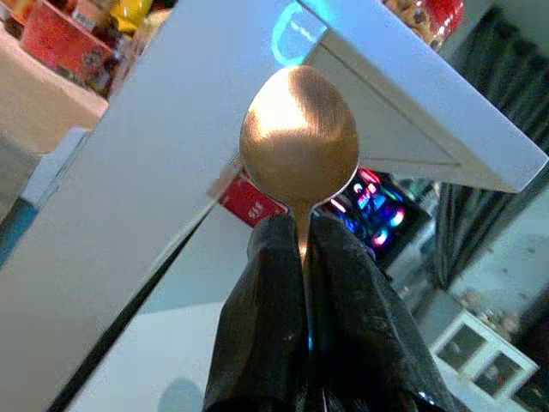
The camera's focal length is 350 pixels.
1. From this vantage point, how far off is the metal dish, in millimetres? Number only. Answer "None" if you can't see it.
None
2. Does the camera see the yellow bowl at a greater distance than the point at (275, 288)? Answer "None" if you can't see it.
None
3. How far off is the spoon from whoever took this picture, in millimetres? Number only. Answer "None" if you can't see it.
114
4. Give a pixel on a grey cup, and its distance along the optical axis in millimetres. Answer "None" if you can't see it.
None
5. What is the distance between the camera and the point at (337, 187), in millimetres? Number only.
114
